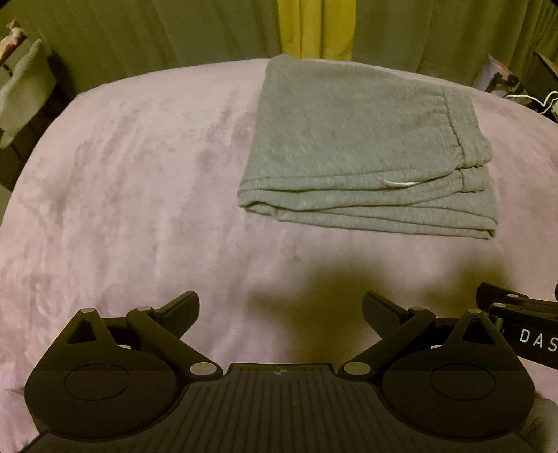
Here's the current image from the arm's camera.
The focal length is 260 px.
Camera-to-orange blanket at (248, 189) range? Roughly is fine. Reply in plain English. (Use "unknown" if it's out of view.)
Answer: unknown
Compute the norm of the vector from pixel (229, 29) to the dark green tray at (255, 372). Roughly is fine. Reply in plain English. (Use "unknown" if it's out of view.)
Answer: unknown
